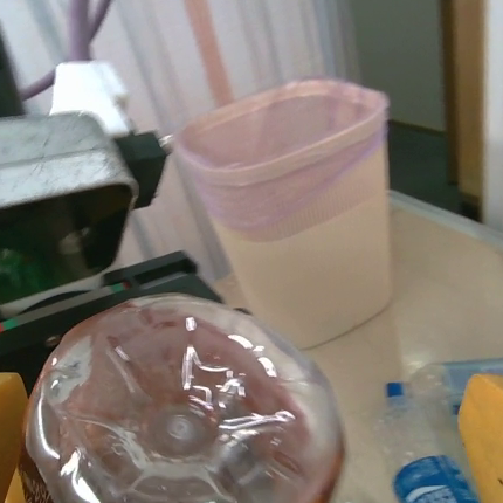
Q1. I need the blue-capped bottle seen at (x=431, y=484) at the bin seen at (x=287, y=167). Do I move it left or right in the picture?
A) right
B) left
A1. B)

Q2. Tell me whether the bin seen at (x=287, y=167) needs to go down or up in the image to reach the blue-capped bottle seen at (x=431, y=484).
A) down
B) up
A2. A)

